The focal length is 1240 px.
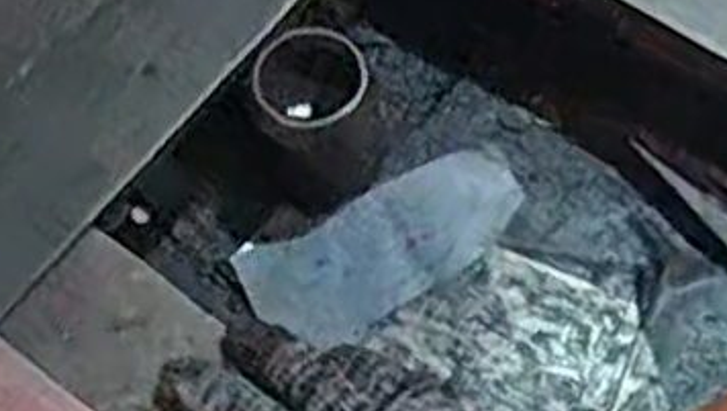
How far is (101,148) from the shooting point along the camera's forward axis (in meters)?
0.567

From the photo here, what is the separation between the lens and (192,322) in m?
0.531

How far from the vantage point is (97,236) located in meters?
0.552

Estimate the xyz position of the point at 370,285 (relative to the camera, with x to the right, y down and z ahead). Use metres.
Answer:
(0.004, 0.040, 0.617)

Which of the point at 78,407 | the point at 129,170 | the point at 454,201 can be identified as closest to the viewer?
the point at 78,407

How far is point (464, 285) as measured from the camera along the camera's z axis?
615mm

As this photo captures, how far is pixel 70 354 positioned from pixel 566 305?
0.238 metres

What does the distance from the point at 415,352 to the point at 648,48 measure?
18.7 cm

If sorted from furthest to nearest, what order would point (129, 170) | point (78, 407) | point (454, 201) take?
point (454, 201), point (129, 170), point (78, 407)

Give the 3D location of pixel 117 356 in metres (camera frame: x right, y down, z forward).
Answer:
(-0.102, 0.063, 0.521)

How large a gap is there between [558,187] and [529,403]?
118 mm

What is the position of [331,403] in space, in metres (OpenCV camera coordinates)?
(-0.012, 0.077, 0.486)

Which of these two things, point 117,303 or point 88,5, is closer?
point 117,303

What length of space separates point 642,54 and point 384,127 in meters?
0.142

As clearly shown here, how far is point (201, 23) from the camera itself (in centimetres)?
60.1

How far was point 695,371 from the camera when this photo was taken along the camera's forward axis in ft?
1.927

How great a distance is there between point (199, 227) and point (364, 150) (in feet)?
0.316

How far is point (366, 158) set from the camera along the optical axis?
66.0cm

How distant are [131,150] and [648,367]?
0.264 metres

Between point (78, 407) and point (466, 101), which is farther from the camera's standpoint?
point (466, 101)

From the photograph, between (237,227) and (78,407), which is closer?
(78,407)

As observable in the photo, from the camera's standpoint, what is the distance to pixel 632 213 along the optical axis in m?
0.626

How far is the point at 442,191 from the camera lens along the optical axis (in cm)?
63.5
